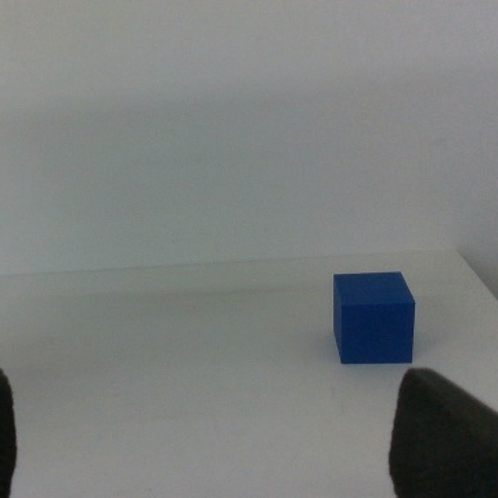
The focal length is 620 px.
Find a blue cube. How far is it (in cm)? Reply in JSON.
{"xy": [372, 317], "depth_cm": 44.6}
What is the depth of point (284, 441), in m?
0.40
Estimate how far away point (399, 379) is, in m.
0.44
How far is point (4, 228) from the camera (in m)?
0.67
